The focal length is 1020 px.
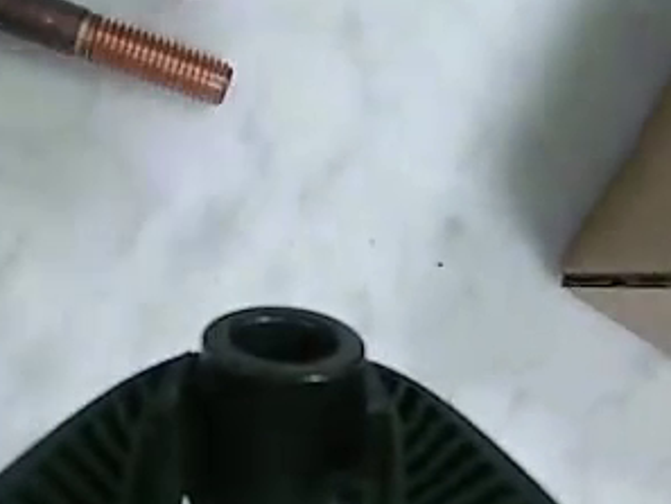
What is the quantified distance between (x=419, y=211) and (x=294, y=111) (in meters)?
0.03

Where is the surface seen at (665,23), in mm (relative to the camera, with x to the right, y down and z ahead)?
(68, -47, 211)

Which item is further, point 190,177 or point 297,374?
point 190,177

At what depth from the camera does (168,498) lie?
0.390 feet

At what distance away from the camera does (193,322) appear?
0.20 m

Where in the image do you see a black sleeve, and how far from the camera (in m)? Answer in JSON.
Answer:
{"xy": [267, 466], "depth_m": 0.120}

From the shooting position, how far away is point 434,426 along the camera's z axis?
11.6cm

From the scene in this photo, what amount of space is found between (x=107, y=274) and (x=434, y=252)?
0.210 feet

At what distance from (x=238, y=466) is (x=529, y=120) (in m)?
0.11

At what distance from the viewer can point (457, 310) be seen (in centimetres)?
20.3

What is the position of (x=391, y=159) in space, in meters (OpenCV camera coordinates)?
(0.011, -0.018, 0.202)

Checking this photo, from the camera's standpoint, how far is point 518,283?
205 millimetres

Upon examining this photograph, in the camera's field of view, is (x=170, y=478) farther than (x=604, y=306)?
No

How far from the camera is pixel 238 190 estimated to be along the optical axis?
19.8 cm

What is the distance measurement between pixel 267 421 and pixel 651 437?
0.12m

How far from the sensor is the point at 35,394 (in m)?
0.19

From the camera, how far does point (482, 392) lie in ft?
0.67

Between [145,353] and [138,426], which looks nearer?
[138,426]
